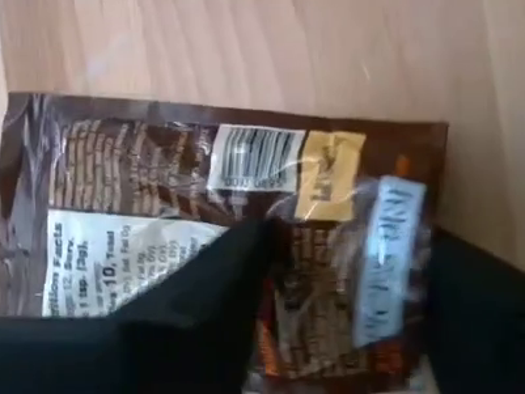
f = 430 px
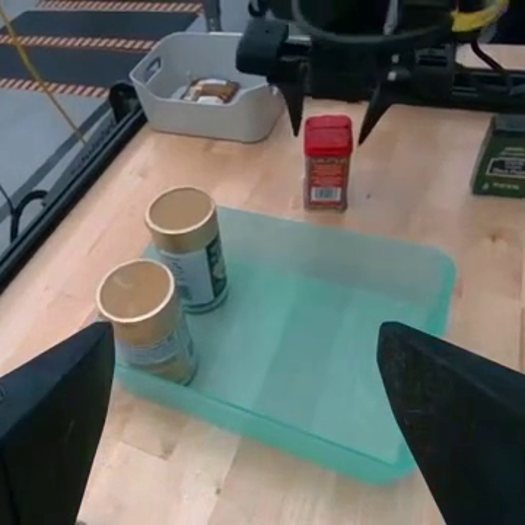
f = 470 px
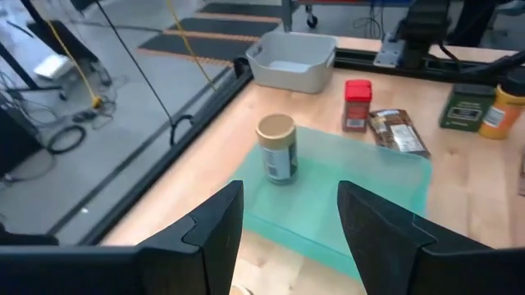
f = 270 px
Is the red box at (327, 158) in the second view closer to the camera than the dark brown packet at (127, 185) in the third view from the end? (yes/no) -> no
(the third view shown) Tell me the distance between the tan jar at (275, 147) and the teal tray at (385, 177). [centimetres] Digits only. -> 18.7
